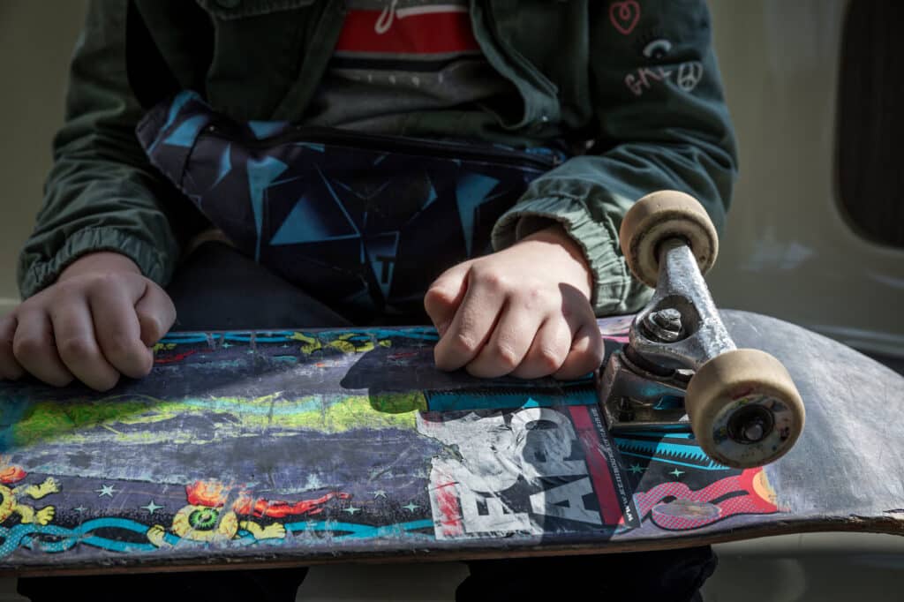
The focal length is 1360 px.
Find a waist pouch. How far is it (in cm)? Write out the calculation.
Location: (339, 199)
Edges: (151, 160), (491, 229)
Apparent span = sqrt((491 - 151)**2 + (229 - 160)**2) = 347 px
Physical span ~ 24.1 cm
Depth = focal length * physical span / apparent span = 1360 * 24.1 / 347 = 94.5 cm
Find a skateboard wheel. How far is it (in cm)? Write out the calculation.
Location: (744, 409)
Edges: (711, 360), (779, 457)
Apparent span = sqrt((779 - 711)**2 + (457 - 360)**2) = 118 px
Physical span ~ 5.7 cm
Depth = focal length * physical span / apparent span = 1360 * 5.7 / 118 = 65.7 cm
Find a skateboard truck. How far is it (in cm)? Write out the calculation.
Location: (692, 348)
Edges: (636, 204), (739, 467)
Apparent span = sqrt((739 - 636)**2 + (467 - 204)**2) = 282 px
Physical span ~ 15.4 cm
Depth = focal length * physical span / apparent span = 1360 * 15.4 / 282 = 74.3 cm
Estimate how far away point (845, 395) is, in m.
0.806
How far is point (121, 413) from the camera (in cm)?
76.5
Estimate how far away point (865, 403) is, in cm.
80.4
